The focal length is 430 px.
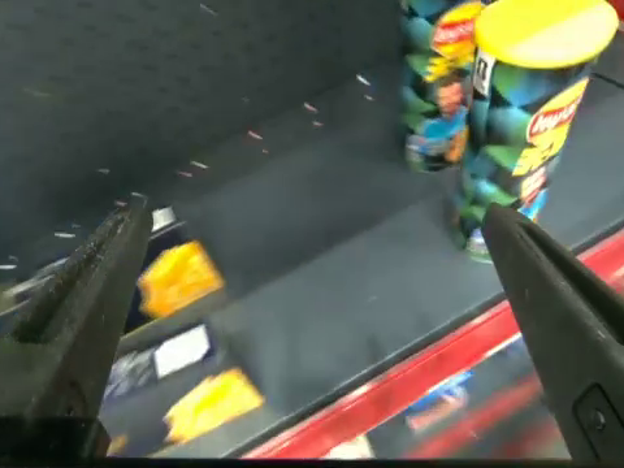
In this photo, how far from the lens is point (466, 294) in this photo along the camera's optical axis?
0.358 metres

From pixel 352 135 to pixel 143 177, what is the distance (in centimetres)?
22.7

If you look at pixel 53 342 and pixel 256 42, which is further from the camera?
pixel 256 42

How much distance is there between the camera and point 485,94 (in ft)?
0.810

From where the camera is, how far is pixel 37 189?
351mm

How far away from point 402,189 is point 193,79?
8.68 inches

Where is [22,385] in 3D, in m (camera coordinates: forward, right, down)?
(0.065, -0.047, 0.025)

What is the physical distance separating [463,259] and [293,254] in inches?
5.91

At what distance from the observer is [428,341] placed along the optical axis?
13.38 inches

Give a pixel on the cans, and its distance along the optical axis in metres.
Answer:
(525, 111), 0.240 metres

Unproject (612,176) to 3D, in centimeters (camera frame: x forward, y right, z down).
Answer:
(42.5, 28.4, -5.5)

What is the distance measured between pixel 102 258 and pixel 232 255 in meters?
0.317

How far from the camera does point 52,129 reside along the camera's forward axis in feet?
1.069

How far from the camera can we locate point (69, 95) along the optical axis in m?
0.316

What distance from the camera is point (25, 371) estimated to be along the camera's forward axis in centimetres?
6.7

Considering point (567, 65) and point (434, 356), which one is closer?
point (567, 65)

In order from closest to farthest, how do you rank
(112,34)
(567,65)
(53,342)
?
(53,342) < (567,65) < (112,34)

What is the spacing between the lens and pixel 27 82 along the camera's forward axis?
0.296 metres
